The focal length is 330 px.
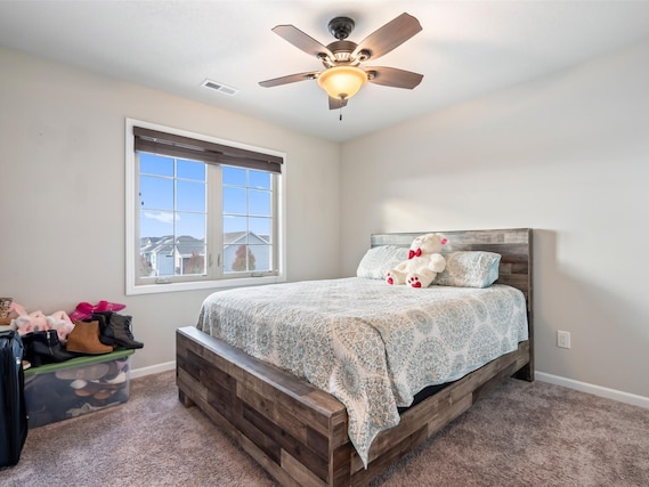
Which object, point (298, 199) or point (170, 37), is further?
point (298, 199)

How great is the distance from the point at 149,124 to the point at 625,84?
363 centimetres

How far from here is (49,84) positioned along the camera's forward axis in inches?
92.4

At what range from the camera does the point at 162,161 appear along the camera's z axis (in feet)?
9.72

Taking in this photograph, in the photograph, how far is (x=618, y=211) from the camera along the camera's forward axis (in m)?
2.34

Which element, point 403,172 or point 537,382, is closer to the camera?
point 537,382

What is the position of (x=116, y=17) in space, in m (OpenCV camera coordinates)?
(-1.24, -1.35, 1.93)

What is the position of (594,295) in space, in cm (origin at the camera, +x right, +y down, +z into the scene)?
(197, 38, 244)

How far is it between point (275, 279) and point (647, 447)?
9.89 ft

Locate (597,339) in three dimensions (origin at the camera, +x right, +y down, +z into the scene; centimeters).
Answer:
(199, 70, 243)

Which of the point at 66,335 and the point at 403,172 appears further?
the point at 403,172

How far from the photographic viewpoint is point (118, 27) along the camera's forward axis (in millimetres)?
2022

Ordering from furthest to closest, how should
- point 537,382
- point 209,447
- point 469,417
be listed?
1. point 537,382
2. point 469,417
3. point 209,447

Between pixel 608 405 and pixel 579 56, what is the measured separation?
8.04ft

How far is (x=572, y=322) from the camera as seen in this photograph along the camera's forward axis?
2544 millimetres

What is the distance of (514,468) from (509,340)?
87cm

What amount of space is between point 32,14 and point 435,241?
10.4ft

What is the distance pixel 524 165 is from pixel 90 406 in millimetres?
3685

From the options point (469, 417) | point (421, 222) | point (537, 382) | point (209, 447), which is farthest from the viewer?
point (421, 222)

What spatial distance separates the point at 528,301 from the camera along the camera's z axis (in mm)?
2640

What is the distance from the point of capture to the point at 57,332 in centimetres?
211

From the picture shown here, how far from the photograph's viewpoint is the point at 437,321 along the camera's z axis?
5.57 ft

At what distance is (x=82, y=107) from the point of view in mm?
2474
